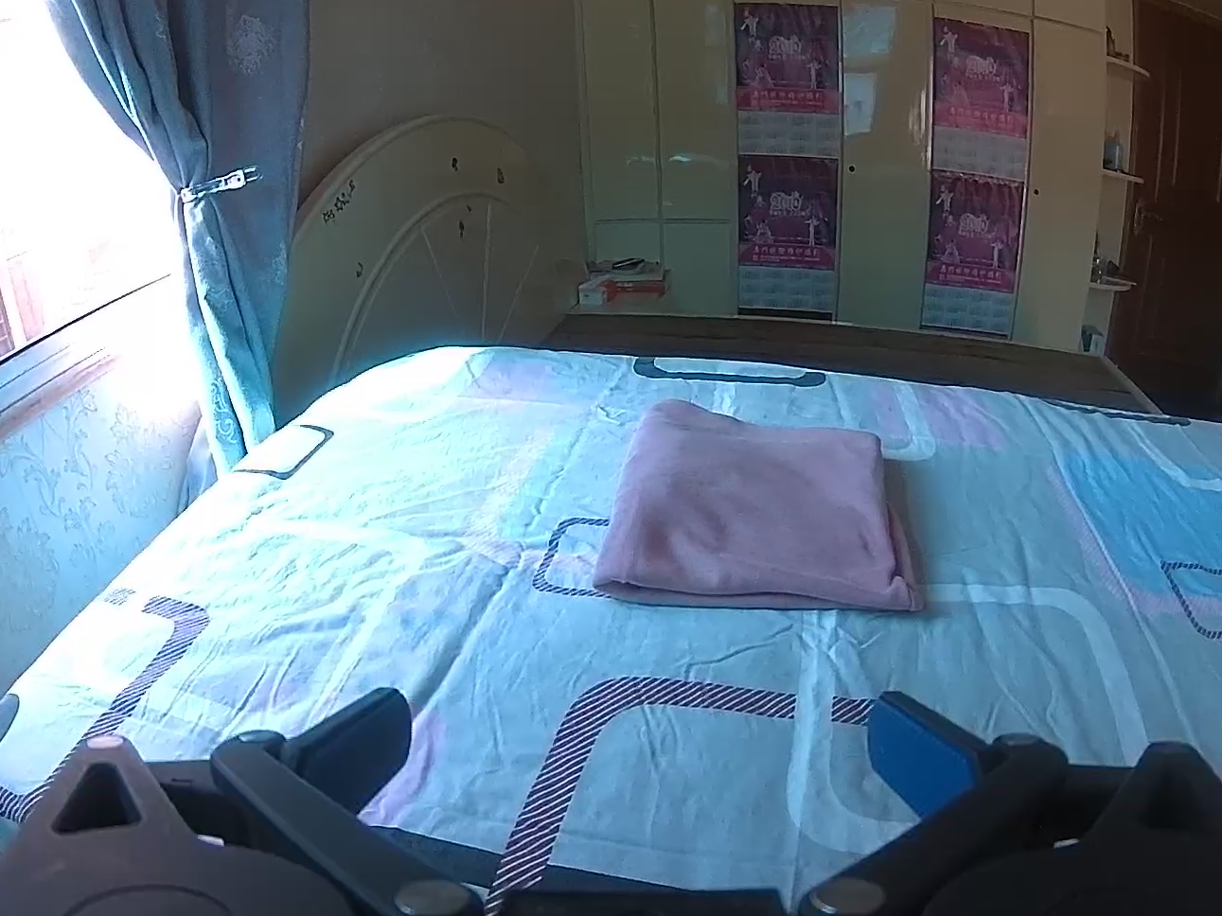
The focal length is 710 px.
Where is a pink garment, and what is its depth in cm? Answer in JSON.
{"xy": [755, 508], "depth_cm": 57.1}
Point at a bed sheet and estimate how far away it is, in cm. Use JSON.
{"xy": [1087, 551], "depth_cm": 56.6}
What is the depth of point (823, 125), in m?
2.339
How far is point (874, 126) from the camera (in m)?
2.294
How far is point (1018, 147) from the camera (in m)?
2.189
